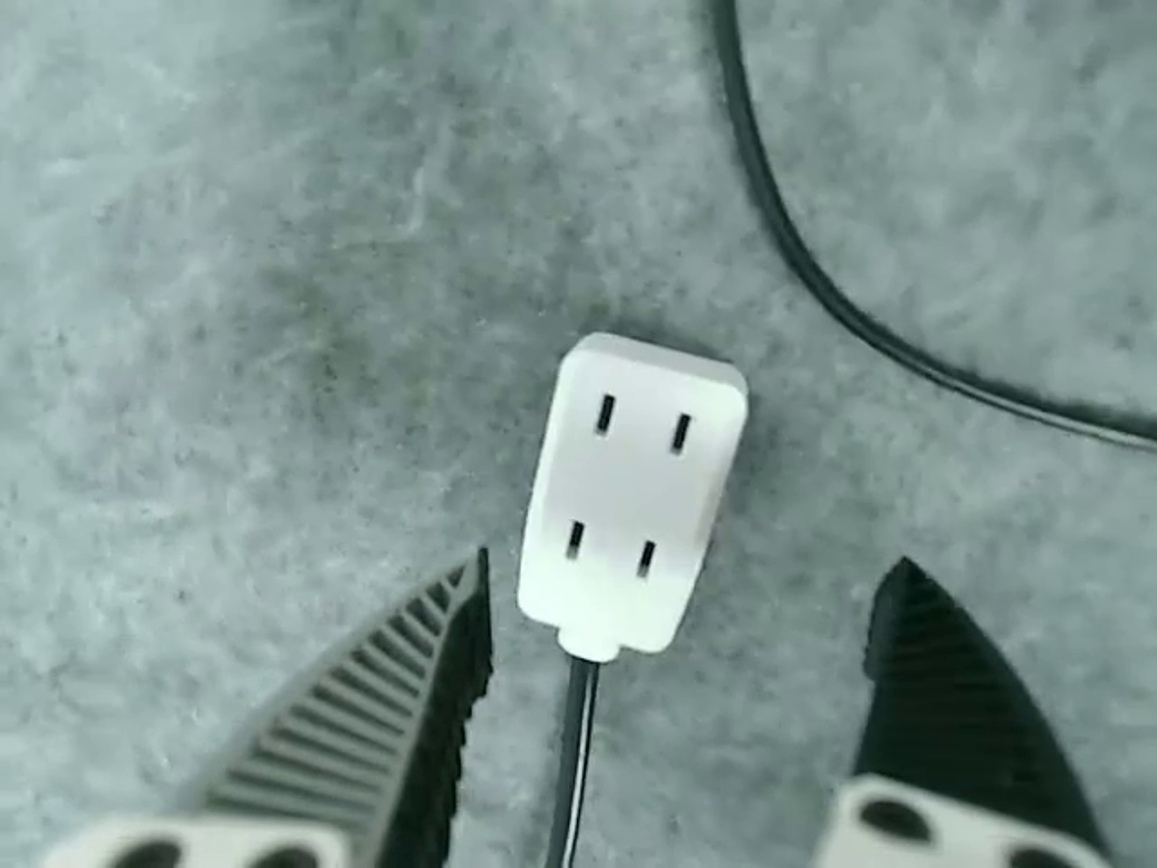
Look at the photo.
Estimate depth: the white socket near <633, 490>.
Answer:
Depth: 5.3 inches.
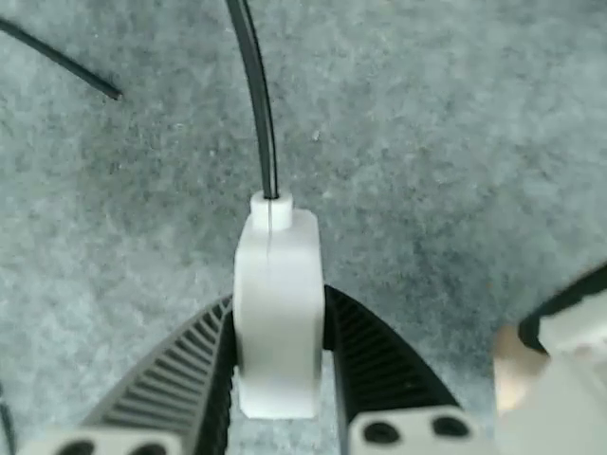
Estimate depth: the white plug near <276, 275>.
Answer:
Depth: 4.1 inches.
